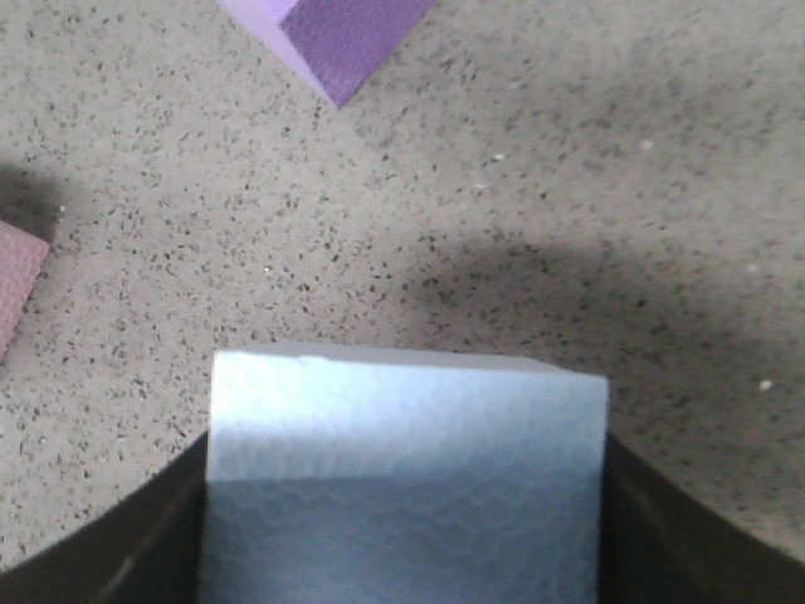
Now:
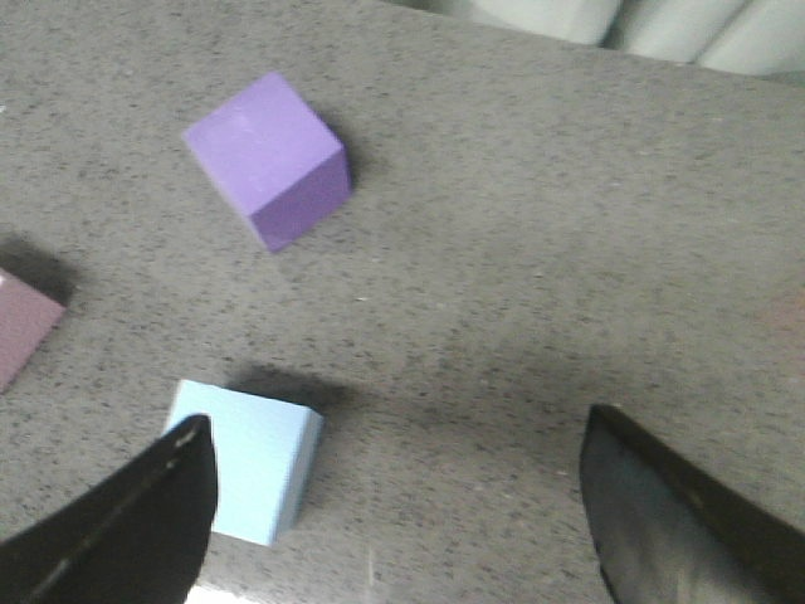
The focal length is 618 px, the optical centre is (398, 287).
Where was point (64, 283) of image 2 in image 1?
[42, 206]
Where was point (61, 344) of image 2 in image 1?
[56, 298]
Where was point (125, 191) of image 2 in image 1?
[96, 47]
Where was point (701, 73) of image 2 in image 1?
out of view
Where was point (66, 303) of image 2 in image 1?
[50, 237]
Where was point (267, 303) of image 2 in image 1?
[347, 189]
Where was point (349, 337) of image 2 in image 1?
[490, 224]
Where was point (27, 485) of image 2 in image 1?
[56, 511]
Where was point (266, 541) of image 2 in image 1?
out of view
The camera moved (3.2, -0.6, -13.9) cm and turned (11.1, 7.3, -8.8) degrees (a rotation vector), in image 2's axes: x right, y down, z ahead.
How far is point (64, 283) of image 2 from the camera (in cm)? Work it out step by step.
Same point in image 1: (42, 206)
Lens distortion: small
Corrected for the turn = (42, 206) rotated by (-11.1, -7.3, 8.8) degrees = (-56, 261)
Disparity in x = -56 - 64 = -120 px
Pixels from centre = -56 - 398 = -454 px
Depth = (focal length * move right - pixels from centre * move ahead) / disparity = (618 * 3.2 - (-454) * (-13.9)) / (-120) = (1977.6 - 6310.6) / (-120) = -4333 / (-120) = 36.1 cm
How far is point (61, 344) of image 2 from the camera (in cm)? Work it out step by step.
Same point in image 1: (56, 298)
Lens distortion: small
Corrected for the turn = (56, 298) rotated by (-11.1, -7.3, 8.8) degrees = (-68, 361)
Disparity in x = -68 - 61 = -129 px
Pixels from centre = -68 - 398 = -466 px
Depth = (focal length * move right - pixels from centre * move ahead) / disparity = (618 * 3.2 - (-466) * (-13.9)) / (-129) = (1977.6 - 6477.4) / (-129) = -4499.8 / (-129) = 34.9 cm
